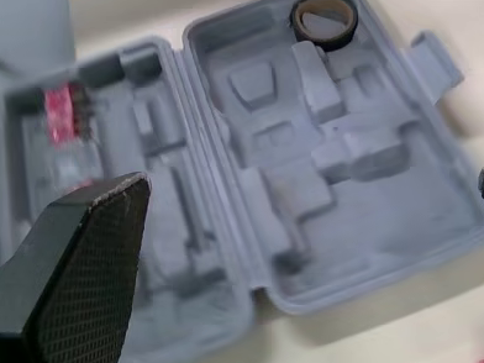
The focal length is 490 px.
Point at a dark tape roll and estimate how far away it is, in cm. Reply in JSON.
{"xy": [322, 4], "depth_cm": 32.4}
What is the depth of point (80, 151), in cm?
28.7
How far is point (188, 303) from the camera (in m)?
0.240
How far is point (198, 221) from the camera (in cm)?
25.6
